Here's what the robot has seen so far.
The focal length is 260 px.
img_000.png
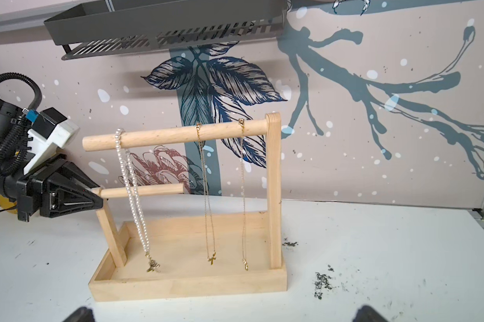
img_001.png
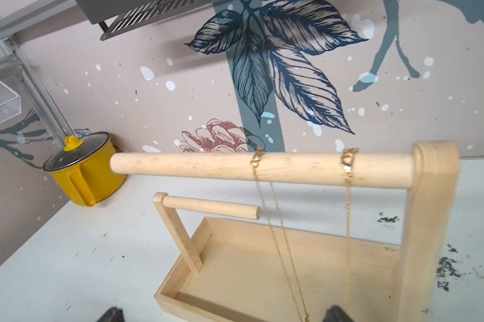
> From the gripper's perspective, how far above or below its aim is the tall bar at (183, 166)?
up 0.1in
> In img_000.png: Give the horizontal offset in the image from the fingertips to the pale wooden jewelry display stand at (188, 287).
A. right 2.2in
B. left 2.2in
B
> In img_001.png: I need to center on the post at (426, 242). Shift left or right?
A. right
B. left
A
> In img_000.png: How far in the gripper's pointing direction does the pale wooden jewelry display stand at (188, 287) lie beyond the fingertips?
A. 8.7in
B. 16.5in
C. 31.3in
A
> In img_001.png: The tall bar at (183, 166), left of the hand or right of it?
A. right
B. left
B
